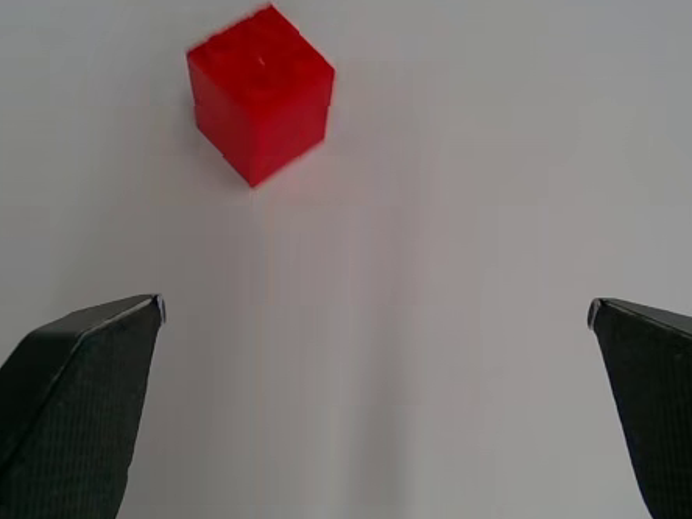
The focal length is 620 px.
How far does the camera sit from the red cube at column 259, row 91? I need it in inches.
7.5 in
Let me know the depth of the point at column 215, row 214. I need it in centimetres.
22.4 cm
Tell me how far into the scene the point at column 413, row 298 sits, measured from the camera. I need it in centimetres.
22.2 cm
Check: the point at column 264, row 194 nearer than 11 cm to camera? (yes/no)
No
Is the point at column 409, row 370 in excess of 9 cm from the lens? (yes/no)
Yes
